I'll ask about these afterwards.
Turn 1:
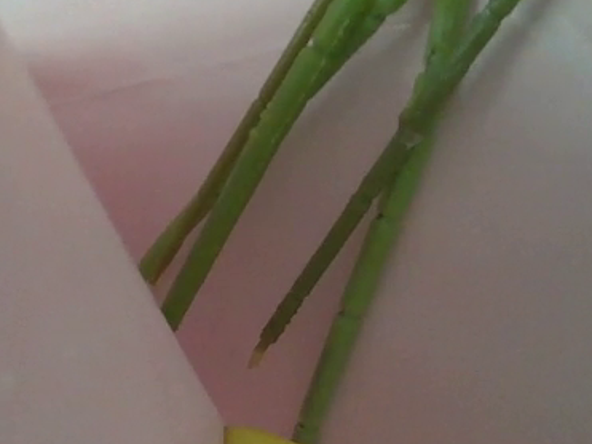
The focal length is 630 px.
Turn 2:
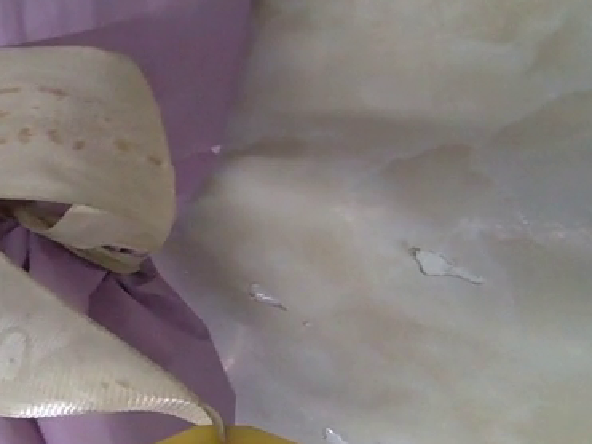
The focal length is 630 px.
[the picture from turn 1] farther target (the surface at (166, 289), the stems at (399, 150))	surface at (166, 289)
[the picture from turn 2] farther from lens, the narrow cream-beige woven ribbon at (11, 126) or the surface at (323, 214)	surface at (323, 214)
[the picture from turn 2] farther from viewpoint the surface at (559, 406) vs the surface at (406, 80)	surface at (559, 406)
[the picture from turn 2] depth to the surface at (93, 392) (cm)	9.3
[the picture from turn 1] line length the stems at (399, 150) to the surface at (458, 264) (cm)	2.4
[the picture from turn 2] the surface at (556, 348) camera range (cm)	14.9
